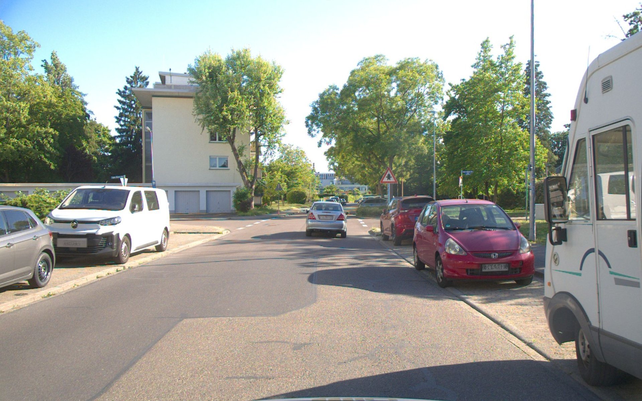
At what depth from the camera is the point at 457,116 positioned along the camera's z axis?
65309 millimetres

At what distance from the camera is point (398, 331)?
6371 mm

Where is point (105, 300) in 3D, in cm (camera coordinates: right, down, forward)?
(-359, 160, 879)

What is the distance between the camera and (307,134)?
49756 mm

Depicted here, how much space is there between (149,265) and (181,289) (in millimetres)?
4570

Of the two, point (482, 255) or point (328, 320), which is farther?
point (482, 255)

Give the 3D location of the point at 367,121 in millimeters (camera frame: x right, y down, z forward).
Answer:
(4239, -7369, 54814)

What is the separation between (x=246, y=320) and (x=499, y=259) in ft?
15.1

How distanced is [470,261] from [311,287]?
2805mm

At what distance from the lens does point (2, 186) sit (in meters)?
47.9

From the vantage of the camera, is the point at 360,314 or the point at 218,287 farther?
the point at 218,287

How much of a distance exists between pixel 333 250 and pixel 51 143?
46276 mm

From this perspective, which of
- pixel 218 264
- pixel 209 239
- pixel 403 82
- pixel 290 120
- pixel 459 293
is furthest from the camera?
pixel 290 120

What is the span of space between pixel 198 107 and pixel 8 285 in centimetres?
4507

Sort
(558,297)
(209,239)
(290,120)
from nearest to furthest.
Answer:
(558,297), (209,239), (290,120)

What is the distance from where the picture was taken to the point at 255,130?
5656cm

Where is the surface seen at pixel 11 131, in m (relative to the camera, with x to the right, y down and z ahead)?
(-29.17, -5.81, 50.02)

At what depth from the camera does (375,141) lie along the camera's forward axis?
2010 inches

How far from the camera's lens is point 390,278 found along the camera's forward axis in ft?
35.3

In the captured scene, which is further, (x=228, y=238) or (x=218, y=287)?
(x=228, y=238)

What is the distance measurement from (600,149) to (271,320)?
4.38m

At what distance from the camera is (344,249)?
17.2 meters

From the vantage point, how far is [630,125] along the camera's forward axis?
3797 millimetres
